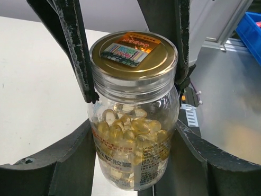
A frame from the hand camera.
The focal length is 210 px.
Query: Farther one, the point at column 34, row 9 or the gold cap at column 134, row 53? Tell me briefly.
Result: The point at column 34, row 9 is more distant.
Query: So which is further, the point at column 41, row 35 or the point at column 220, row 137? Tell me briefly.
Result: Looks like the point at column 41, row 35.
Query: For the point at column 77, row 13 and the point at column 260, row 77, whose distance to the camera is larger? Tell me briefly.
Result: Looks like the point at column 260, row 77.
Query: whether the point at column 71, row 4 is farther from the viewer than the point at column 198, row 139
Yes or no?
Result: No.
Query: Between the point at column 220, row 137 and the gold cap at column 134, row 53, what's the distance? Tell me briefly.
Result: Looks like 52.2 centimetres.
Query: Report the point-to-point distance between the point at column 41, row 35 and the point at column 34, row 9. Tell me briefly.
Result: About 60.3 centimetres apart.
